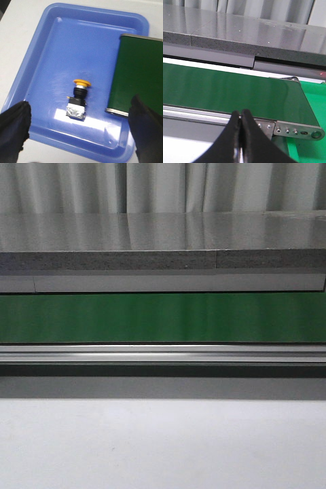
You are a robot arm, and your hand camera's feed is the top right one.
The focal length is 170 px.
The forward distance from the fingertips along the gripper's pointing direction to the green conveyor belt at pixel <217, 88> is 0.212 m.
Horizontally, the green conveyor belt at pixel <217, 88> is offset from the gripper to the left.
